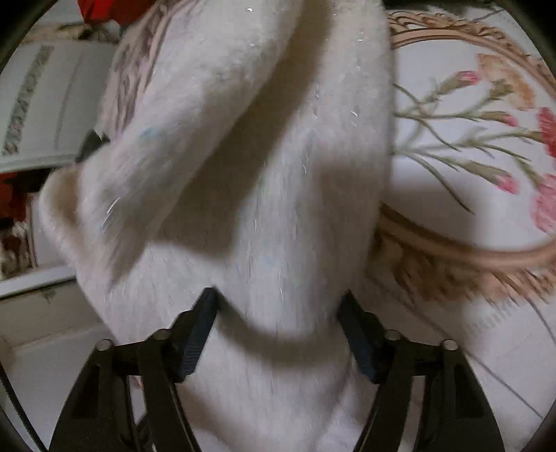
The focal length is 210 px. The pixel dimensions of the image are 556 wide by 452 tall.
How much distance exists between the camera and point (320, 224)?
0.110m

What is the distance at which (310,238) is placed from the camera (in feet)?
0.363

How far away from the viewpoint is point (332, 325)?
0.115 metres
